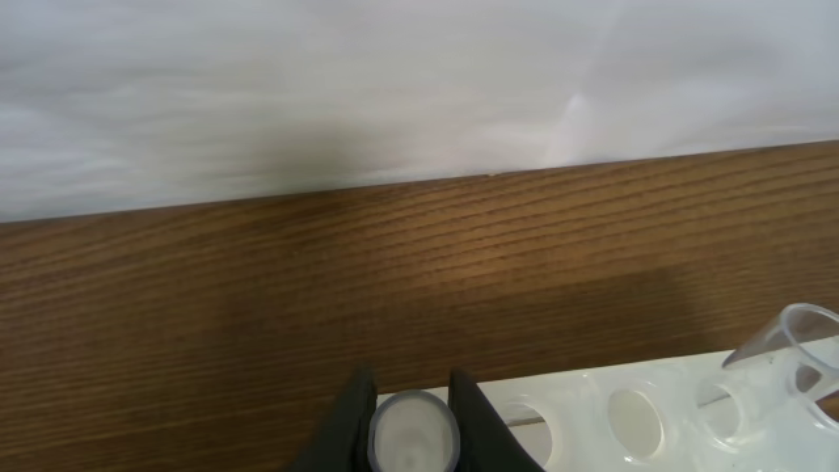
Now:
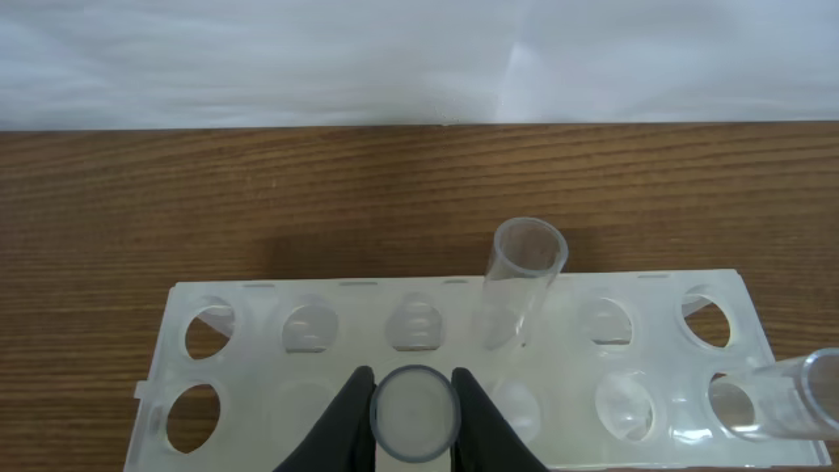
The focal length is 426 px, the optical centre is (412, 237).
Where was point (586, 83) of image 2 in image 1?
[634, 124]
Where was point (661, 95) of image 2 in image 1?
[700, 129]
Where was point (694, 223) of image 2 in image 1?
[755, 253]
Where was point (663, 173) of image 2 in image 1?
[713, 205]
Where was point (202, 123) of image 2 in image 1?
[231, 195]
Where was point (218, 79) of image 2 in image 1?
[255, 149]
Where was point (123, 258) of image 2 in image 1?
[168, 363]
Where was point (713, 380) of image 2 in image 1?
out of view
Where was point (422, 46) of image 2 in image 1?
[481, 101]
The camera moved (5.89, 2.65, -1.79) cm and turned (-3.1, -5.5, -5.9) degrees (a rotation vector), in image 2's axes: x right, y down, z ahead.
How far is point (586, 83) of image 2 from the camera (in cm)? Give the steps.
Match in image 1: (634, 124)
Lens distortion: small
Without the rotation = (634, 124) rotated by (3.1, 5.5, 5.9) degrees = (706, 119)
Disparity in x = 706 - 586 = 120 px
Pixels from centre = 706 - 412 = 294 px
Depth = (focal length * move right - pixels from centre * move ahead) / disparity = (426 * 5.89 - 294 * (-1.79)) / 120 = (2509.14 - (-526.26)) / 120 = 3035.4 / 120 = 25.3 cm
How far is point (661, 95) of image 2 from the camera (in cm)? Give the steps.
Match in image 1: (700, 129)
Lens distortion: small
Without the rotation = (700, 129) rotated by (3.1, 5.5, 5.9) degrees = (781, 130)
Disparity in x = 781 - 661 = 120 px
Pixels from centre = 781 - 412 = 369 px
Depth = (focal length * move right - pixels from centre * move ahead) / disparity = (426 * 5.89 - 369 * (-1.79)) / 120 = (2509.14 - (-660.51)) / 120 = 3169.65 / 120 = 26.4 cm
